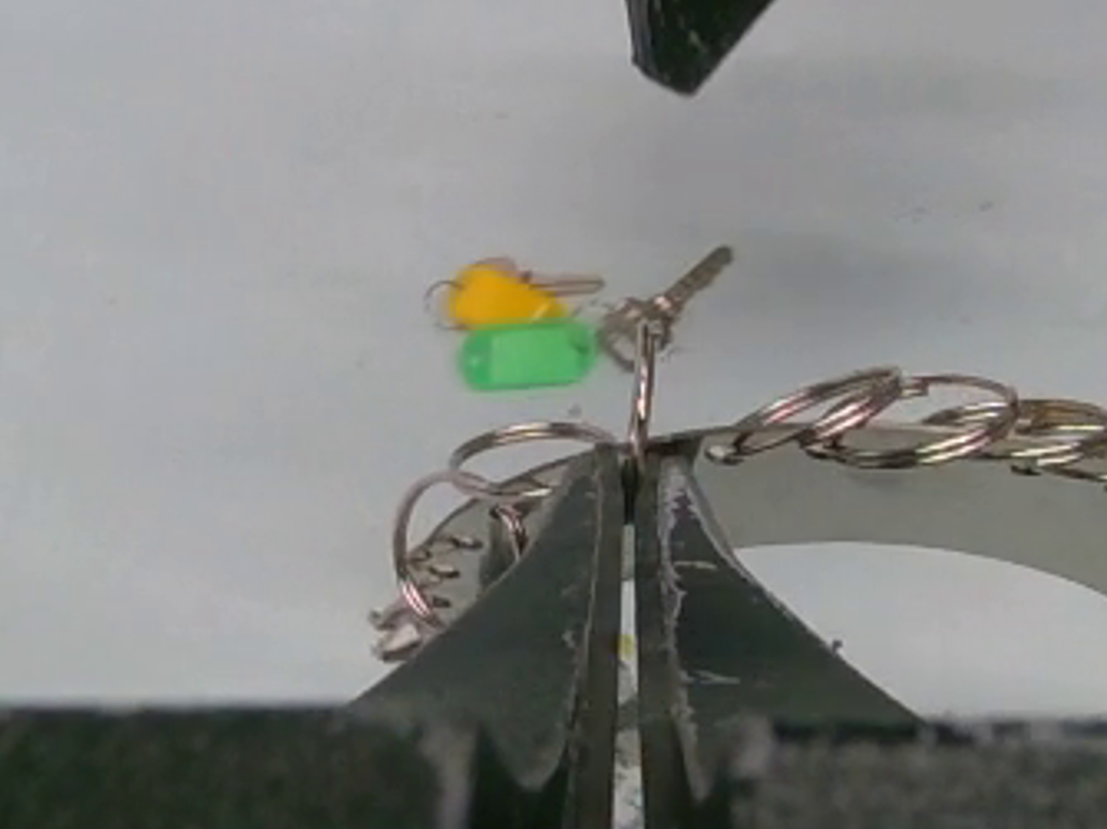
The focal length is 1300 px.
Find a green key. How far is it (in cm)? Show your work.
Position in the image: (527, 351)
Edges: (459, 365), (597, 348)
Span in pixels = sqrt((597 - 459)**2 + (365 - 348)**2) = 139 px
True span ~ 4.9 cm
Distance = focal length * true span / span in pixels = 1300 * 4.9 / 139 = 45.8 cm
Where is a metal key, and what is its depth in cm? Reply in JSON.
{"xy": [652, 308], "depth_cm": 42.7}
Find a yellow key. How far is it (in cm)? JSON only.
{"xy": [484, 298], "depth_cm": 44.4}
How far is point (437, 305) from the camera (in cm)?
46.1
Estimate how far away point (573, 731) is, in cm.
7.4
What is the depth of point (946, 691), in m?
0.33
